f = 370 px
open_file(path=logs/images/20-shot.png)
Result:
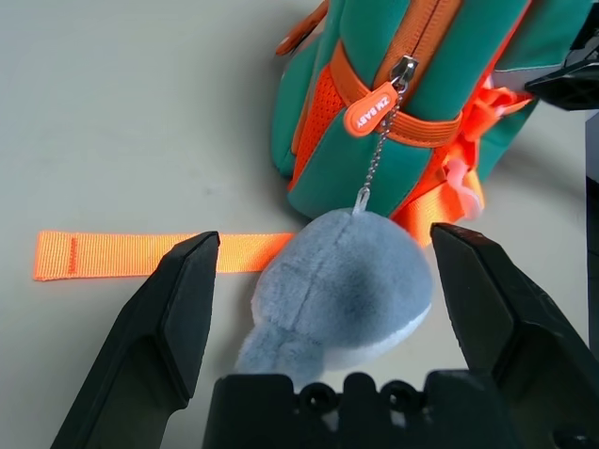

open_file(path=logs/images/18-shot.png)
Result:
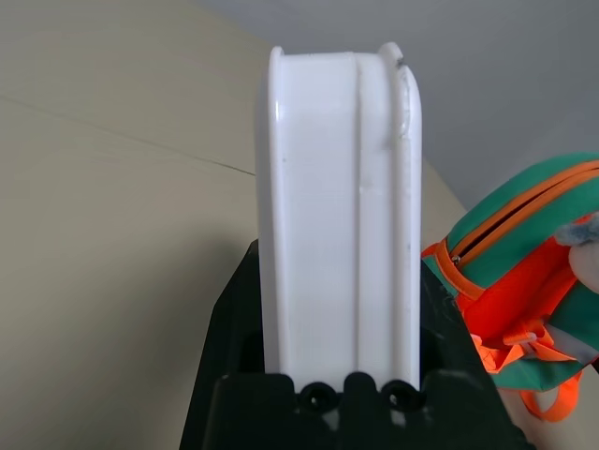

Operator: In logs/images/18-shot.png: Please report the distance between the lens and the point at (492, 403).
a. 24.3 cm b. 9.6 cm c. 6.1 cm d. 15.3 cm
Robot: c
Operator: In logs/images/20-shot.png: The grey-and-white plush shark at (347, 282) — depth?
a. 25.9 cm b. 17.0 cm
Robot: b
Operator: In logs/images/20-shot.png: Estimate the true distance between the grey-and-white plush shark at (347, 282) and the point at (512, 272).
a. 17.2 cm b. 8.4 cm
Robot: b
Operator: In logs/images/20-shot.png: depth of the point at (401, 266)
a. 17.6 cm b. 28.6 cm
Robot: a
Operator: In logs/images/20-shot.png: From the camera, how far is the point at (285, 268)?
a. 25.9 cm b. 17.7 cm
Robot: b
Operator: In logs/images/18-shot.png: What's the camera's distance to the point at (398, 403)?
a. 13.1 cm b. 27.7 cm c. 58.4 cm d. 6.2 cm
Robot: d
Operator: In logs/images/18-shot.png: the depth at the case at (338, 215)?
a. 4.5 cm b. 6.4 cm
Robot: b
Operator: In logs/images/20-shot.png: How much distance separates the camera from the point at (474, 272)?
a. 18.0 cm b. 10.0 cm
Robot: b
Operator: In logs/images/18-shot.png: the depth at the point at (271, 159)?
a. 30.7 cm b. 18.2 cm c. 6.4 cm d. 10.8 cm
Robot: c
